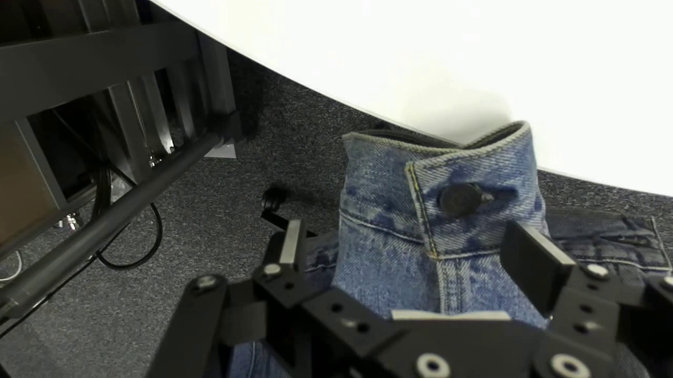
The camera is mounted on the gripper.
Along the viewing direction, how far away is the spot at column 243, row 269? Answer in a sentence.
The spot at column 243, row 269 sits about 127.9 cm away.
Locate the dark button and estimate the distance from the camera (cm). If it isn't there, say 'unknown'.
column 459, row 199, 16.2 cm
